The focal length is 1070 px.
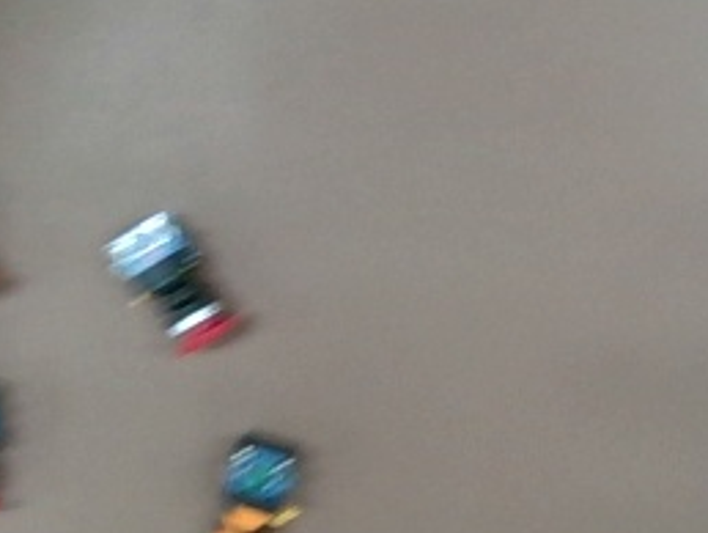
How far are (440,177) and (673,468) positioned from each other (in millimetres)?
220

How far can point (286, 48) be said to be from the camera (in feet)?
1.985

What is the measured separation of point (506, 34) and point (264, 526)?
1.027 ft

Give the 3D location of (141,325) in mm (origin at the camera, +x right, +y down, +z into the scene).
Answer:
(-124, 34, 635)

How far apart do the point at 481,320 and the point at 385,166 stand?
0.105 meters

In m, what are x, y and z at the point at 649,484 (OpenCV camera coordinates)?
(0.175, 0.129, 0.624)

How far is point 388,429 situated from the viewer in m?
0.632

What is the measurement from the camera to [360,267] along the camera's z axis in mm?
619

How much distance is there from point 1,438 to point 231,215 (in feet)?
0.637

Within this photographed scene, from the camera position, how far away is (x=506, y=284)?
0.614 meters

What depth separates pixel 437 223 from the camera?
0.612 meters

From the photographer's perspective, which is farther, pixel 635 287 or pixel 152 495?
pixel 152 495

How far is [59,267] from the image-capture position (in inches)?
24.98

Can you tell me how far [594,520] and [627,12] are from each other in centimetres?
29.7

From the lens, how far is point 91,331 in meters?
0.638

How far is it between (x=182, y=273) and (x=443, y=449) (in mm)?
183

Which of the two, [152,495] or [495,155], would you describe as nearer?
[495,155]

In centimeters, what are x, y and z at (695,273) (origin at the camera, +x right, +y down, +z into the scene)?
(19.8, 0.4, 60.4)

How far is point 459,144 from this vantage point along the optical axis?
60.5 cm

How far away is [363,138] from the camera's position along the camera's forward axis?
1.997 feet
